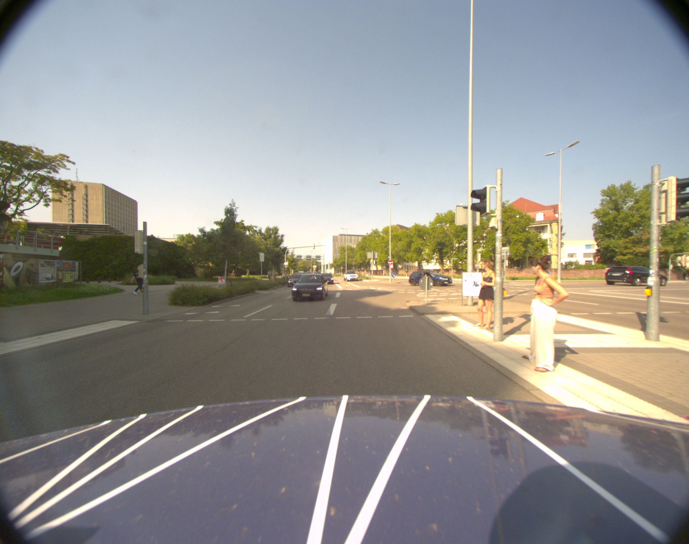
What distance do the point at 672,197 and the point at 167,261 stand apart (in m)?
42.7

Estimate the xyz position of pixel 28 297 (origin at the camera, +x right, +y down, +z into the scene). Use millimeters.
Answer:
(-14877, 1056, 11323)

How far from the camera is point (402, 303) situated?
11826 millimetres

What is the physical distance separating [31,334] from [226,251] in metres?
8.60

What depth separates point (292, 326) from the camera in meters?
7.44

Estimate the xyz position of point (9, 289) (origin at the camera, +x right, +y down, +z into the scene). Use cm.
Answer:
(-1685, 75, 1214)

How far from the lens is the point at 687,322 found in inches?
271

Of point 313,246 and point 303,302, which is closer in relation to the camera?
point 303,302

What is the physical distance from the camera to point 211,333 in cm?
689

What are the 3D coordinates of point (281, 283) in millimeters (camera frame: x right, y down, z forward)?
(-7569, 1011, 28358)

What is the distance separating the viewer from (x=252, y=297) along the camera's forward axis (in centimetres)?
1635

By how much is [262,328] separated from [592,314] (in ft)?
36.0

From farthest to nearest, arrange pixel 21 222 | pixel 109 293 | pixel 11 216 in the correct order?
pixel 21 222
pixel 11 216
pixel 109 293

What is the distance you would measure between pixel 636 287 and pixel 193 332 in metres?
29.0

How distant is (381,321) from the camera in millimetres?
7748

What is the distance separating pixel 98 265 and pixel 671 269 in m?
102

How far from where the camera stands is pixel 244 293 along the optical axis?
16.6 meters

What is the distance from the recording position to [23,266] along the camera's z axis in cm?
1318

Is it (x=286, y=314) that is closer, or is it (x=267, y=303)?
(x=286, y=314)

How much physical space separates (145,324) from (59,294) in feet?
30.5

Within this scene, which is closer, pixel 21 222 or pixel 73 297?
pixel 73 297

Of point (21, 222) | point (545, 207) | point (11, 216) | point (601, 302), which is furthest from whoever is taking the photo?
point (545, 207)

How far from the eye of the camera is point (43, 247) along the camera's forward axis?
14.1 metres
